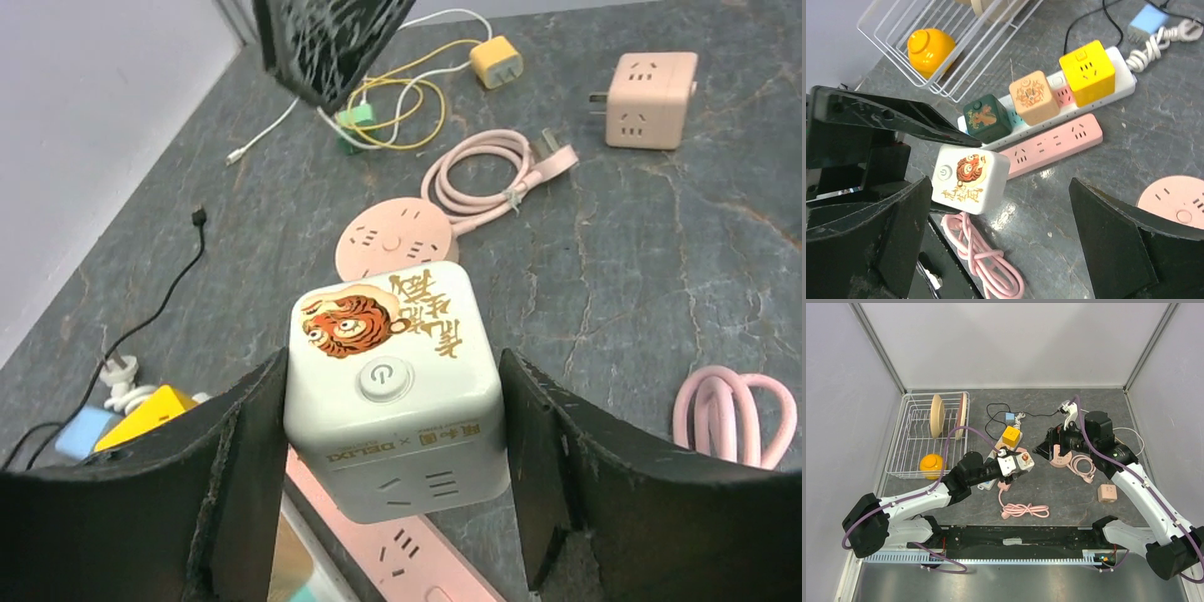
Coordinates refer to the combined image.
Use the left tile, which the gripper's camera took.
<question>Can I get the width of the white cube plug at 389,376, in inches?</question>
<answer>2.1</answer>
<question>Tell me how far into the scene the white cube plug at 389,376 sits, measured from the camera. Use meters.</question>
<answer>0.122</answer>
